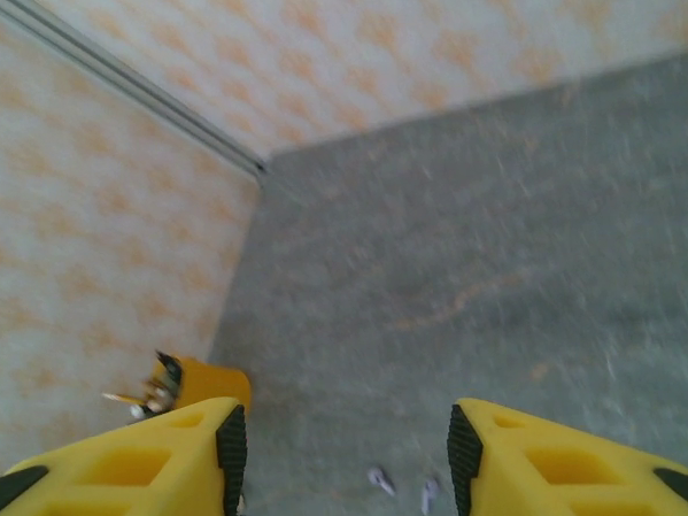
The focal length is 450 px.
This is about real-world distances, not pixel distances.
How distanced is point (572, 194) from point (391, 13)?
0.284m

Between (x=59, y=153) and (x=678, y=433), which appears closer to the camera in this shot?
(x=678, y=433)

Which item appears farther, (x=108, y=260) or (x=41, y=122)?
(x=108, y=260)

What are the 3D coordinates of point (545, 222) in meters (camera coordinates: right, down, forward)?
(0.215, -0.038, 0.477)

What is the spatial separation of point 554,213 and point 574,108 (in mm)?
131

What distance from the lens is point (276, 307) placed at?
2.304 feet

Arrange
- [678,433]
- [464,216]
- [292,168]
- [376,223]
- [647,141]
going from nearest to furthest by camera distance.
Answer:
[678,433], [647,141], [464,216], [376,223], [292,168]

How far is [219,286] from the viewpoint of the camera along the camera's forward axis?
88.2 cm

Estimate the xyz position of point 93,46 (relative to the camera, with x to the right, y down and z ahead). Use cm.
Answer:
(-38.7, -32.7, 68.3)

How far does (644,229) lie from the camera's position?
413 millimetres

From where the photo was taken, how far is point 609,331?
40.2 cm

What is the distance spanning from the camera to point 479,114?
586 mm

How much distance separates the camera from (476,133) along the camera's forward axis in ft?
1.901

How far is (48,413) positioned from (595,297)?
0.739m

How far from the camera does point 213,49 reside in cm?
63.5

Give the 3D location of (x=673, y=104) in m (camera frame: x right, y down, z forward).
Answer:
(0.327, -0.153, 0.437)

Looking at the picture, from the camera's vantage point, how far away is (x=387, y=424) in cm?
50.8

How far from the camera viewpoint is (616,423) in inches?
14.75

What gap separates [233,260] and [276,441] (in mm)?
405

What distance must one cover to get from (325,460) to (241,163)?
23.23 inches

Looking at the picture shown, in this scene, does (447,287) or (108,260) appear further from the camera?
(108,260)

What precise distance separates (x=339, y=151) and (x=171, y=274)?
37.1cm

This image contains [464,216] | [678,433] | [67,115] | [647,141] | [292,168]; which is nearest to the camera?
[678,433]
